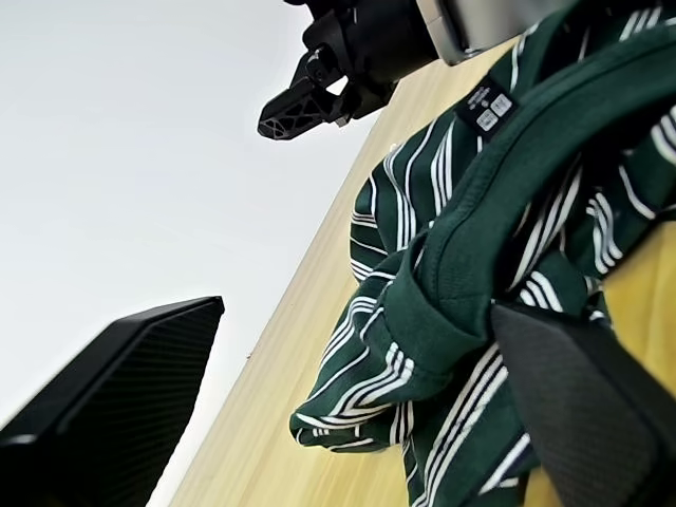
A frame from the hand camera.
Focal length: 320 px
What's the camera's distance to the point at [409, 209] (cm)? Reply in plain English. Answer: The camera sees the point at [409, 209] at a depth of 15.9 cm.
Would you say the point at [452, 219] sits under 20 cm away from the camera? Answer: Yes
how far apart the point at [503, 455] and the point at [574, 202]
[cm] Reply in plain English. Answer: The vector from the point at [503, 455] to the point at [574, 202] has a length of 9.4 cm.
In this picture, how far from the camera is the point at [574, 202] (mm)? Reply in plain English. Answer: The point at [574, 202] lies at roughly 116 mm from the camera.
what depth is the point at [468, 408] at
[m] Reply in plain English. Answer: The distance between the lens and the point at [468, 408] is 0.130 m.
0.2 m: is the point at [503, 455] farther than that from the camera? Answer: No
